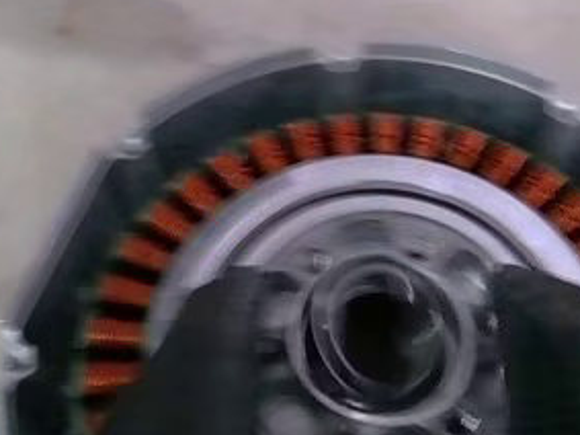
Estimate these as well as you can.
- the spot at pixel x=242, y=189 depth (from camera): 10.5 centimeters
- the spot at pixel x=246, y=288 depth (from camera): 9.0 centimeters
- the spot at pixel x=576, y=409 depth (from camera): 7.1 centimeters
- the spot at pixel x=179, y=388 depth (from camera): 6.9 centimeters
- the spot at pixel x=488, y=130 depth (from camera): 11.6 centimeters
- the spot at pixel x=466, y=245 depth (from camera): 10.1 centimeters
